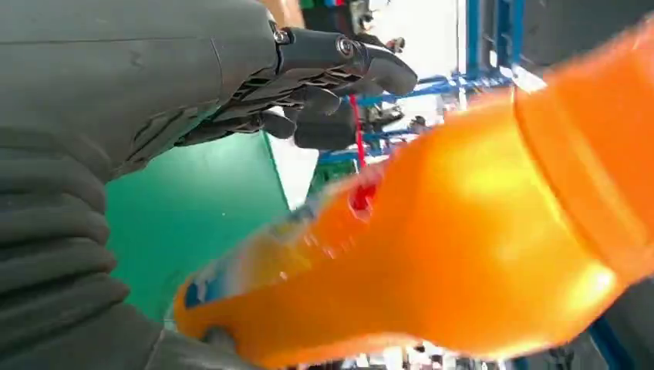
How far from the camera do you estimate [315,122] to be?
3.334 ft

